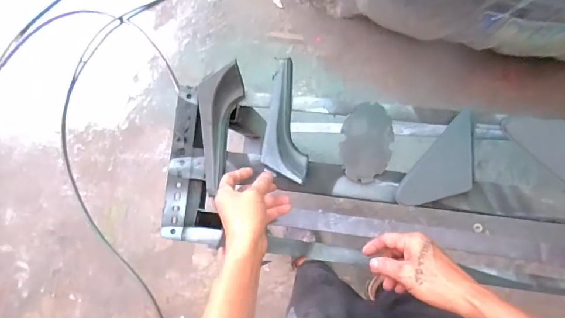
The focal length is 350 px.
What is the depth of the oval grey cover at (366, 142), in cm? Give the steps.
Edges: (374, 103), (363, 183)
Real size ~ 12.9 cm
Size in the image = sqrt((374 - 363)**2 + (183 - 103)**2) = 81 px
Distance from the camera = focal length * real size / size in the image = 350 * 12.9 / 81 = 55.7 cm
